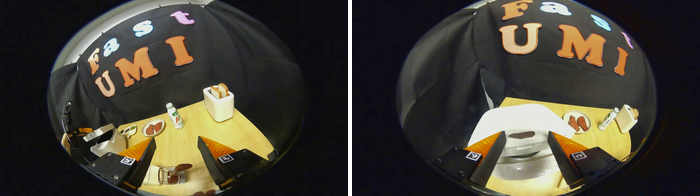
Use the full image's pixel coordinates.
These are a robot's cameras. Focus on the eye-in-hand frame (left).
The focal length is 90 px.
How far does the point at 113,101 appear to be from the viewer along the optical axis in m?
0.833

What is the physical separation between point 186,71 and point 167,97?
31.0 cm

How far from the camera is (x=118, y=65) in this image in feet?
2.121

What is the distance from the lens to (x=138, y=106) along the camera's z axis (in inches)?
33.43

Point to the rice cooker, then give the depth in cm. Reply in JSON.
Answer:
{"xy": [107, 142], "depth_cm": 29.6}

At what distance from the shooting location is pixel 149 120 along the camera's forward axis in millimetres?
771

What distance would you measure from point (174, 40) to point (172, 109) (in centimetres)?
63.9

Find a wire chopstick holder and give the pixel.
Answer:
(171, 175)

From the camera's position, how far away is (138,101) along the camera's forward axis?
82.5 centimetres

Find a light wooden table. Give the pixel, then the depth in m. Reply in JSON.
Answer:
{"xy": [190, 141], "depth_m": 0.392}

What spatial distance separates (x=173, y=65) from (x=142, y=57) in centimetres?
27.8

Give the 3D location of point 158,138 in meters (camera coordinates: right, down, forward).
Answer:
(-0.103, 0.280, 0.497)

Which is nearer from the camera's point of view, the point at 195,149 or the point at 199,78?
the point at 195,149

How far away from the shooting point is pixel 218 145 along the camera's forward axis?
0.103 m

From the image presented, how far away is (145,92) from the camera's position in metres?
0.783

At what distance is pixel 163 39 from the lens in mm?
563

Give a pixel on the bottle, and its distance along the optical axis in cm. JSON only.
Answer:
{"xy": [174, 116], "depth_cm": 47.9}

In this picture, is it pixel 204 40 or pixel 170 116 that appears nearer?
pixel 170 116

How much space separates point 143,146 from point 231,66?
0.893m

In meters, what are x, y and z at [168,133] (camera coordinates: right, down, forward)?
(-0.045, 0.244, 0.519)

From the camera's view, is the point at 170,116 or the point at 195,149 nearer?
the point at 195,149

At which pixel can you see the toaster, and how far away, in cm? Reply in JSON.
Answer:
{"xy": [219, 102], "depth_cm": 36.6}

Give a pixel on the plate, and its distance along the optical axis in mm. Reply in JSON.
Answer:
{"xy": [152, 127], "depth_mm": 631}
